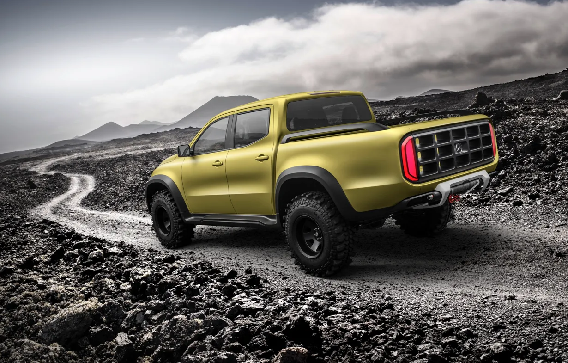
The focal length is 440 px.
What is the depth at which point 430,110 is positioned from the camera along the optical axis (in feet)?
60.2

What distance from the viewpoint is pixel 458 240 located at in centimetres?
569

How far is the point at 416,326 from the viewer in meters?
3.19

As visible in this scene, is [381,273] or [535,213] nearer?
[381,273]

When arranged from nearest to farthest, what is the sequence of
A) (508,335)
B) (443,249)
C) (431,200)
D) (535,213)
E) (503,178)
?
(508,335), (431,200), (443,249), (535,213), (503,178)

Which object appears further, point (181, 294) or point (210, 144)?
point (210, 144)

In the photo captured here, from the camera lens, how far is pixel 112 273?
17.3 feet

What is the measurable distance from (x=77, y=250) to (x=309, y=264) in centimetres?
361

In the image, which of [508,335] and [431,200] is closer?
[508,335]

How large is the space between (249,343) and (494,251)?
3.35 m

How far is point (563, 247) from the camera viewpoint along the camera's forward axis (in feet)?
16.2

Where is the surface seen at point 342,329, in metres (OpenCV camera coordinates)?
(0.43, 1.09, 3.23)

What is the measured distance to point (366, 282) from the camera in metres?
4.50

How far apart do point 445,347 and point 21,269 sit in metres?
5.31

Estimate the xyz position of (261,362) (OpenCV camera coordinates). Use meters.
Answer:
(-0.14, 1.15, 2.80)

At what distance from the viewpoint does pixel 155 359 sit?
10.6 feet

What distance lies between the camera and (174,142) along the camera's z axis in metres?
44.3

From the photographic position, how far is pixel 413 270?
4.75 meters

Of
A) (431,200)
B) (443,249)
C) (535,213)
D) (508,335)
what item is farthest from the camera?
(535,213)

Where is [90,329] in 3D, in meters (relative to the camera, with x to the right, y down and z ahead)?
(-1.70, 1.29, 3.87)

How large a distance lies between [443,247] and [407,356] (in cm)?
298

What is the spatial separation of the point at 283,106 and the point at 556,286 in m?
3.28

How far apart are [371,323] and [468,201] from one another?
5263 millimetres
